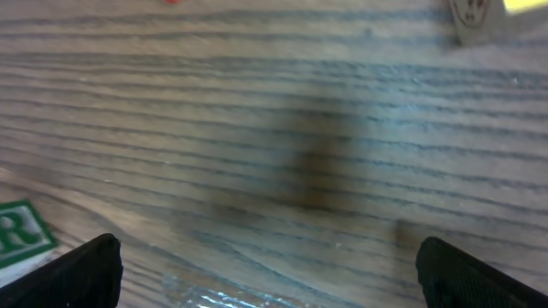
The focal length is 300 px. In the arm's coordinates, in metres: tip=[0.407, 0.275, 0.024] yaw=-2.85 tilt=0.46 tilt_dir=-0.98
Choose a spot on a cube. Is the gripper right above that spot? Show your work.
Cube: at (21, 244)
Where the gripper would land: (287, 225)
Gap right in the image ~ -0.116 m
Gap up in the image ~ -0.011 m
Image right, in the arm's axes = (cos(yaw), sin(yaw)) = (cos(-2.85), sin(-2.85)) = (-0.958, -0.287)
Image up, in the arm's axes = (-sin(yaw), cos(yaw)) = (0.287, -0.958)
Move = gap right * image right + gap up * image up = -0.116 * (-0.958, -0.287) + (-0.011) * (0.287, -0.958) = (0.108, 0.044) m
Target = tip + move = (0.407, 0.275) + (0.108, 0.044) = (0.515, 0.319) m
Distance to move = sqrt(0.108**2 + 0.044**2) = 0.117 m
Lined up (within 0.02 m)? 0.117 >= 0.02, so no
